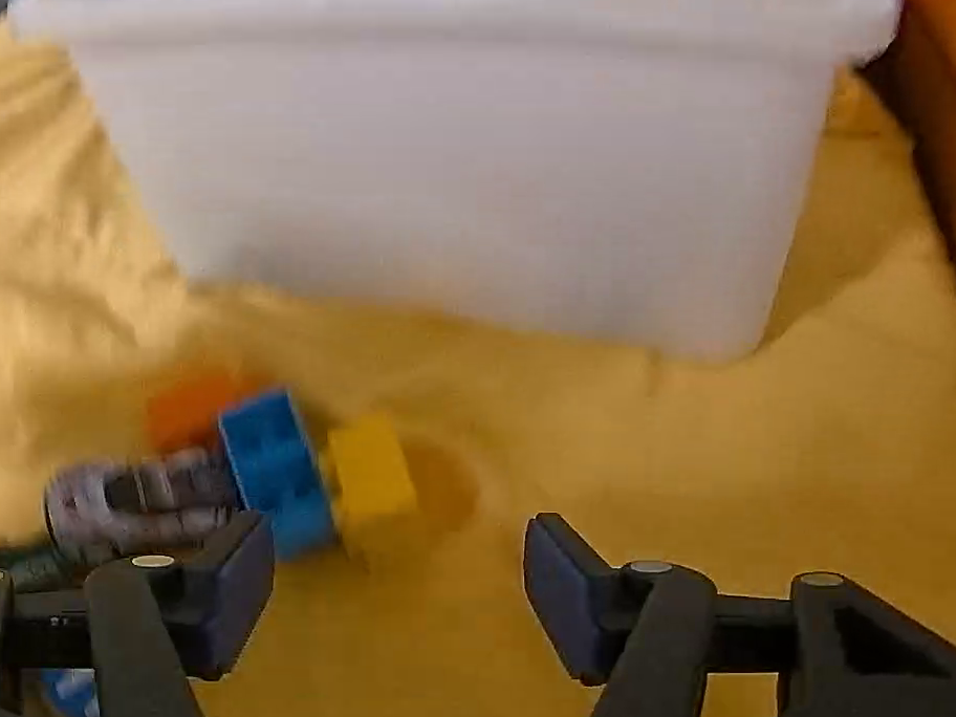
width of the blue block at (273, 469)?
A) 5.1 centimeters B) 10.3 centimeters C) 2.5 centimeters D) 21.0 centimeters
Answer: C
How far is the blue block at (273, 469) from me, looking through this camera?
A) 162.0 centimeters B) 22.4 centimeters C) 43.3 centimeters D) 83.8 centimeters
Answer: B
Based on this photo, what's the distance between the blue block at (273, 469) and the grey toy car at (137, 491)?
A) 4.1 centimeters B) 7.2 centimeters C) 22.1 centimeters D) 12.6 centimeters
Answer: A
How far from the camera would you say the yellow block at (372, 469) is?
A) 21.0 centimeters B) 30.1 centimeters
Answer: A
